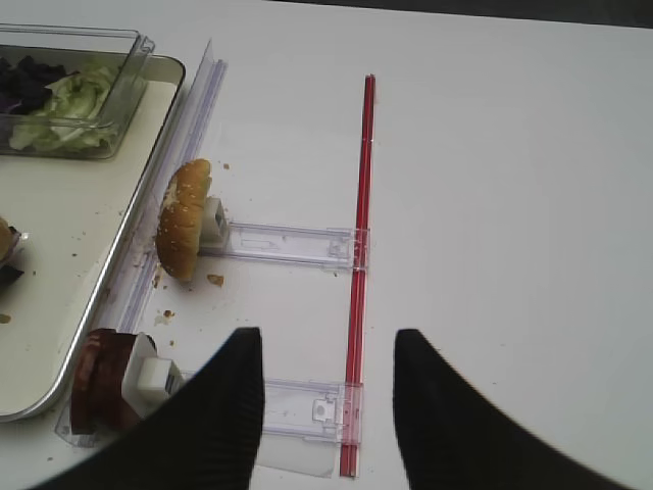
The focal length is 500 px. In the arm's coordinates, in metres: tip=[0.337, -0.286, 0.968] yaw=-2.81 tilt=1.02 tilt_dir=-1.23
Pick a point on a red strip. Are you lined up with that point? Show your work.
Red strip: at (359, 254)
Going straight down, the gripper lands: below the image
Offset right in the image ≈ 0.024 m
Offset up in the image ≈ 0.180 m
Image right, in the arm's axes = (cos(yaw), sin(yaw)) = (cos(-2.81), sin(-2.81)) = (-0.946, -0.326)
Image up, in the arm's axes = (-sin(yaw), cos(yaw)) = (0.326, -0.946)
Move = offset right × image right + offset up × image up = 0.024 × (-0.946, -0.326) + 0.180 × (0.326, -0.946) = (0.036, -0.178) m
Goal = tip + move = (0.337, -0.286) + (0.036, -0.178) = (0.373, -0.464) m
Length of the move = √(0.036² + (-0.178)²) = 0.182 m
Lined up (within 0.02 m)? 0.182 ≥ 0.02, so no
